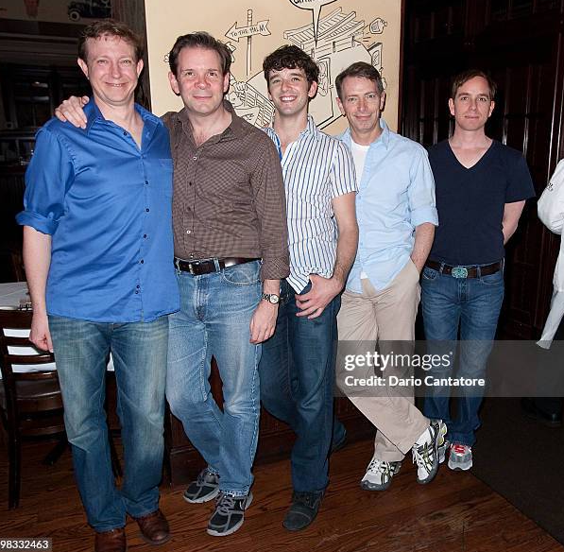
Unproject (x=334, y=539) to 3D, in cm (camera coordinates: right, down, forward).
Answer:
(19, 95, 205)

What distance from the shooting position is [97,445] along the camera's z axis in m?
1.84

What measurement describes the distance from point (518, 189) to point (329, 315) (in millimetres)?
973

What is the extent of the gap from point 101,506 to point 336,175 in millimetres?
1371

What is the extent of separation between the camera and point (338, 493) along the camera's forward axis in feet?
7.65

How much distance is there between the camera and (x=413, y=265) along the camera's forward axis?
2.19 m

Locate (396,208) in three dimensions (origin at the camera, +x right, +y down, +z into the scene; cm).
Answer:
(44, -26, 215)

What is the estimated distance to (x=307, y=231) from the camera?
6.45 feet

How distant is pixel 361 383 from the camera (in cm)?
227

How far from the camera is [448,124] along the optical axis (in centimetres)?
451

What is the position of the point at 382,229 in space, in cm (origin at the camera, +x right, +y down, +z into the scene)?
(38, -18, 215)

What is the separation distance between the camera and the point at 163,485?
7.93ft

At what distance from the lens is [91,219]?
170cm

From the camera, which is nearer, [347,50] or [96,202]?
[96,202]

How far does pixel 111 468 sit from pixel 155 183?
954mm

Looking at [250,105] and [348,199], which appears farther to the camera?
[250,105]

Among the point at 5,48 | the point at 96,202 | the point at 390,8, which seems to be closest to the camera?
the point at 96,202

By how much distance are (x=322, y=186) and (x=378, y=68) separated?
3.22ft

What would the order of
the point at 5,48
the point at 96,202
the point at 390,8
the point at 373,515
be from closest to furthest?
the point at 96,202
the point at 373,515
the point at 390,8
the point at 5,48

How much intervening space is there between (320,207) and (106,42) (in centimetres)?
85

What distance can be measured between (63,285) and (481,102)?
1703 millimetres

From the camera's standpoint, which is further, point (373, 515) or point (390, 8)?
point (390, 8)

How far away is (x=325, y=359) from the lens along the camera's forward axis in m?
2.03
